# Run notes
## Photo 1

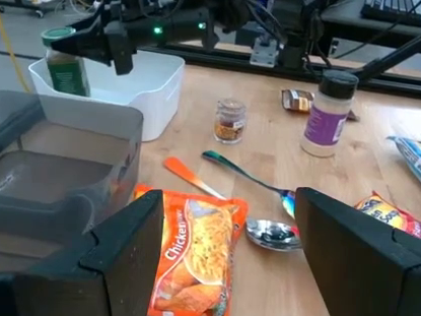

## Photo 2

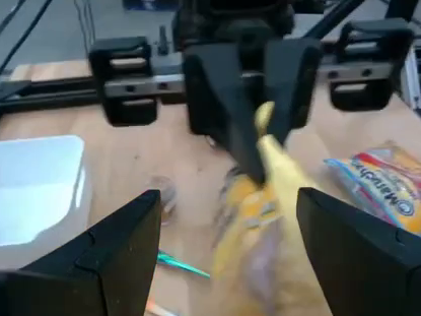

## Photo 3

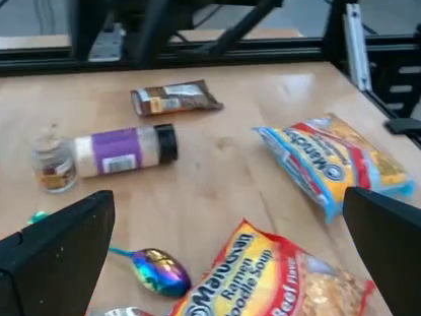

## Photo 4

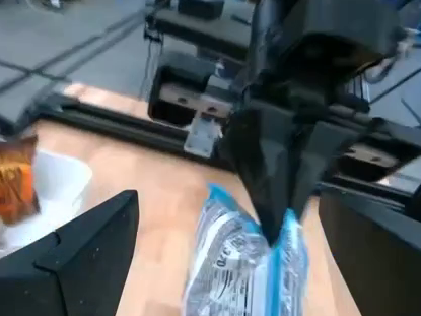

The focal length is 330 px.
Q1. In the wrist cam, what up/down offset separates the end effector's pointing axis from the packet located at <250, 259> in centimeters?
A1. Target offset 5.6 cm down.

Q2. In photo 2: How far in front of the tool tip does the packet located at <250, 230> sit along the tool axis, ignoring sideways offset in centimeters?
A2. Something like 1.8 cm.

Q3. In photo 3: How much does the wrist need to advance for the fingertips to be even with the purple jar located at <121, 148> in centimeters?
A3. The purple jar located at <121, 148>: 23.4 cm.

